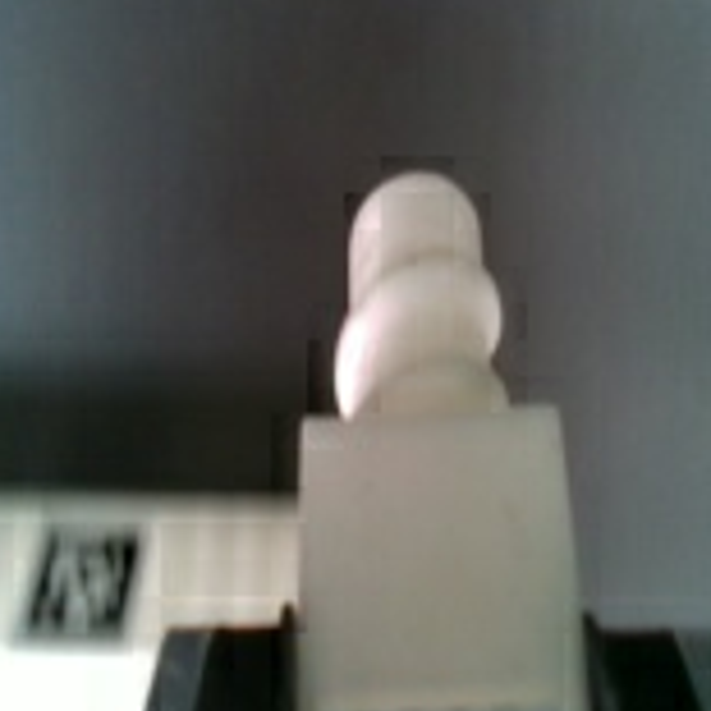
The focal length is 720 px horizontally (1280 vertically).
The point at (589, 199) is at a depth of 16.3 cm.
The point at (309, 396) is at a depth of 17.4 cm.
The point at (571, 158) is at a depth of 16.0 cm.
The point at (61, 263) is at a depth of 16.2 cm.
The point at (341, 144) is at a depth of 15.7 cm.
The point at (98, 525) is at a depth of 17.1 cm.
